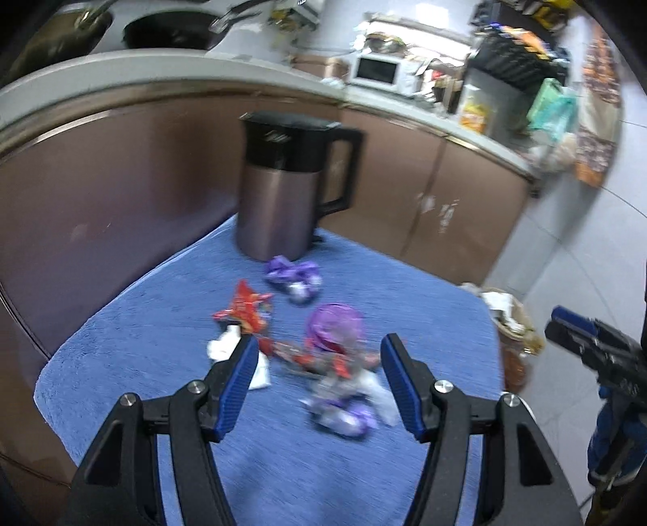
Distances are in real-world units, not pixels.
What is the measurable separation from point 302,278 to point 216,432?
295 millimetres

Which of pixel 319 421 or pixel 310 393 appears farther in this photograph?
pixel 310 393

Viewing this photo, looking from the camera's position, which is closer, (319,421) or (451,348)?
(319,421)

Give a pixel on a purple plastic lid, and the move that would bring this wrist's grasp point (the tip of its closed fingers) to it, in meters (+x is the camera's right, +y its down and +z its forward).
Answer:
(334, 326), offset (0.019, 0.035, 0.188)

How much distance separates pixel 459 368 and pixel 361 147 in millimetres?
379

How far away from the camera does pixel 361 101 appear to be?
84.7cm

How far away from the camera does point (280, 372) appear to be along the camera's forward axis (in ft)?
0.897

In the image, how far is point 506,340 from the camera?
2.191 feet

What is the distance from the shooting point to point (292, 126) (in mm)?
301

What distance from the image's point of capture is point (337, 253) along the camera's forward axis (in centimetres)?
48.8

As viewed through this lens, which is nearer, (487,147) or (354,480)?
(354,480)

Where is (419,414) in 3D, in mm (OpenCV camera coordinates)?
(32, 47, 67)

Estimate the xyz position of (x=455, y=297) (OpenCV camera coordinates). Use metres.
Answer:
(0.274, 0.051, 0.446)

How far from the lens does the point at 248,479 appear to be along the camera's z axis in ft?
0.551

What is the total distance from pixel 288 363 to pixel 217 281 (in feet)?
0.583

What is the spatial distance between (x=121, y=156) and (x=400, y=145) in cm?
97.9

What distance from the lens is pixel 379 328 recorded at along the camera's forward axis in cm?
35.5

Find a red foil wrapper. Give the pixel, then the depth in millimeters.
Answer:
(247, 310), 276 millimeters

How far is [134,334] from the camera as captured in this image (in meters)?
0.256
